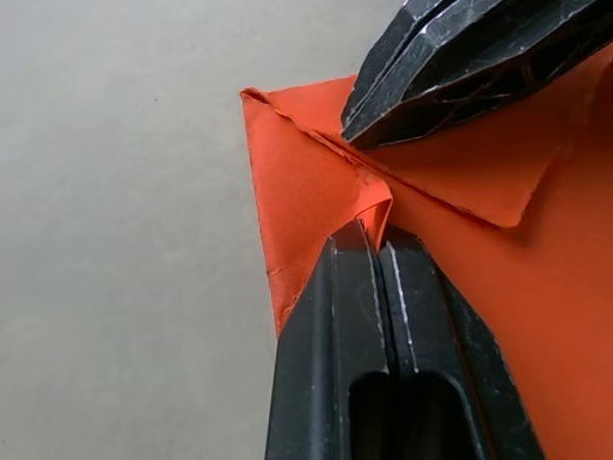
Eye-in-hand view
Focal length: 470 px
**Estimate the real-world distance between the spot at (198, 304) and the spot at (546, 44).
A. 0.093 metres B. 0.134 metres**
A.

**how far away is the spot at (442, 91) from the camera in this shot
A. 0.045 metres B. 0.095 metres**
B.

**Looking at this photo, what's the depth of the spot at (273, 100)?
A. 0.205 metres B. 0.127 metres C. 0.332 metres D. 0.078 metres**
B.

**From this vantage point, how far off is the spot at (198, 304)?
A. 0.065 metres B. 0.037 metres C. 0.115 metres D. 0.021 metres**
C.

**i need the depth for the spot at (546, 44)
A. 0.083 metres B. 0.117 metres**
A.

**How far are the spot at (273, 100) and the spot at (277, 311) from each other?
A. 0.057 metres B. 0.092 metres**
A.

